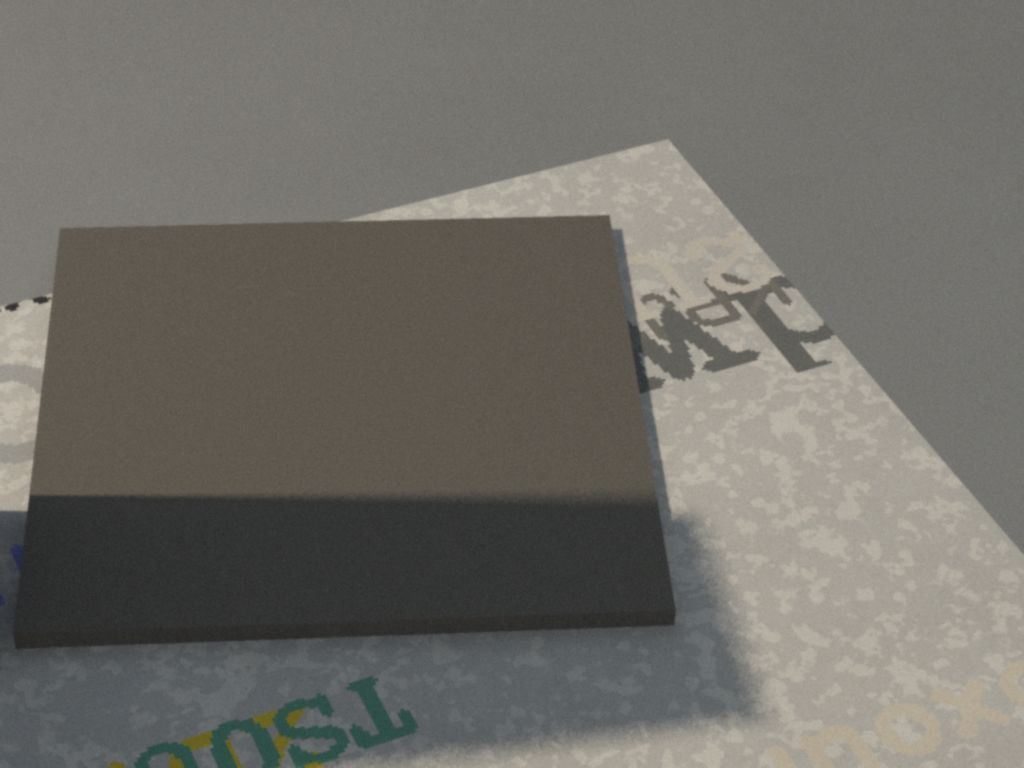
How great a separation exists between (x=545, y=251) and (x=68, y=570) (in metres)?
0.119

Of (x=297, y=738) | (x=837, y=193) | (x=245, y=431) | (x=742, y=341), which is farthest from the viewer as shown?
(x=837, y=193)

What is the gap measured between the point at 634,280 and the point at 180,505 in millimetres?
106

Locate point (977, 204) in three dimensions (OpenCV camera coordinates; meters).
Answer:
(0.095, -0.037, 0.493)

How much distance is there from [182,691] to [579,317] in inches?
4.42

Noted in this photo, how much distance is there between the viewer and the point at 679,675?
39.1 centimetres

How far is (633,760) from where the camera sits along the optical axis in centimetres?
37.7

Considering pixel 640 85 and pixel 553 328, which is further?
pixel 640 85

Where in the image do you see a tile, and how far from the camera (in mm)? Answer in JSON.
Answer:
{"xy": [339, 436], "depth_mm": 427}

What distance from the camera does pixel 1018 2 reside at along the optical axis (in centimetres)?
55.2

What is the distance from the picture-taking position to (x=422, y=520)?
1.349 feet

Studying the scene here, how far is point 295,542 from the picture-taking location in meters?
0.406

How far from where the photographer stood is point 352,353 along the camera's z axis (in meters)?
0.444

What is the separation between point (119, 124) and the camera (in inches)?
19.96

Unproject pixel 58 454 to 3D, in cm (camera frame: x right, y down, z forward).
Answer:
(-7.9, 1.2, 42.1)

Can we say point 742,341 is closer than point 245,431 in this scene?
No

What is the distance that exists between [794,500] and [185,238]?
131 mm

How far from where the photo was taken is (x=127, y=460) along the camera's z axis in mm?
421
